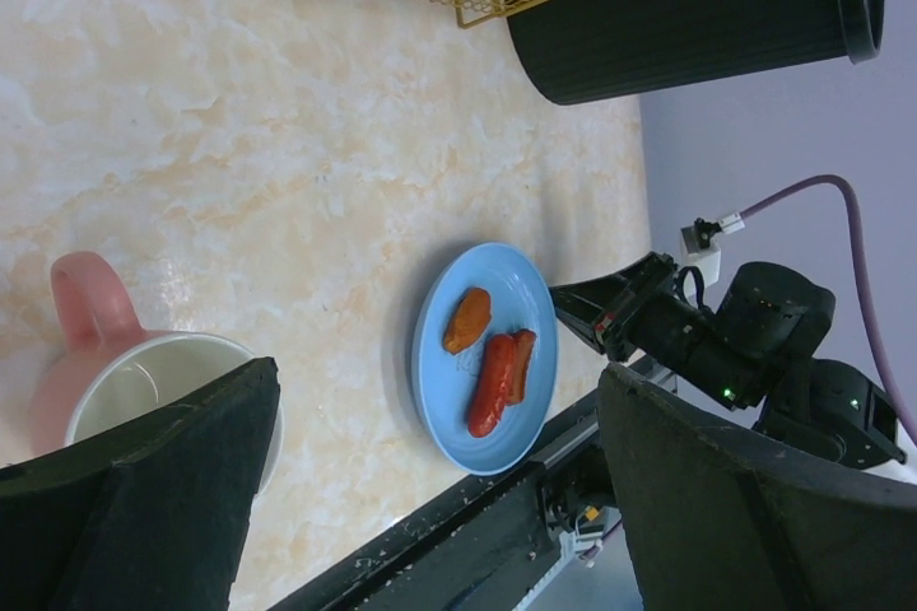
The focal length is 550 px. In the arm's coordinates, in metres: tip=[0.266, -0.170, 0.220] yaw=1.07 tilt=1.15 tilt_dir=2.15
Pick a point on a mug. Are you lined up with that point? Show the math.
Mug: at (79, 401)
Spot straight below the gripper: (148, 359)
Offset right in the image ≈ -0.057 m
Offset up in the image ≈ -0.011 m
Image right, in the arm's axes = (cos(yaw), sin(yaw)) = (cos(1.07), sin(1.07)) = (0.480, 0.877)
Image up, in the arm's axes = (-sin(yaw), cos(yaw)) = (-0.877, 0.480)
Move = offset right × image right + offset up × image up = -0.057 × (0.480, 0.877) + (-0.011) × (-0.877, 0.480) = (-0.018, -0.055) m
Goal = tip + move = (0.266, -0.170) + (-0.018, -0.055) = (0.248, -0.225) m
Length of the move = √((-0.018)² + (-0.055)²) = 0.058 m
Lined up (within 0.02 m)? 0.058 ≥ 0.02, so no
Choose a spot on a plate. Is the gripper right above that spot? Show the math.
Plate: at (492, 267)
Spot straight below the gripper: (148, 359)
Offset right in the image ≈ 0.285 m
Offset up in the image ≈ 0.077 m
Image right, in the arm's axes = (cos(yaw), sin(yaw)) = (cos(1.07), sin(1.07)) = (0.480, 0.877)
Image up, in the arm's axes = (-sin(yaw), cos(yaw)) = (-0.877, 0.480)
Move = offset right × image right + offset up × image up = 0.285 × (0.480, 0.877) + 0.077 × (-0.877, 0.480) = (0.069, 0.287) m
Goal = tip + move = (0.266, -0.170) + (0.069, 0.287) = (0.335, 0.117) m
Length of the move = √(0.069² + 0.287²) = 0.295 m
Lined up (within 0.02 m)? 0.295 ≥ 0.02, so no
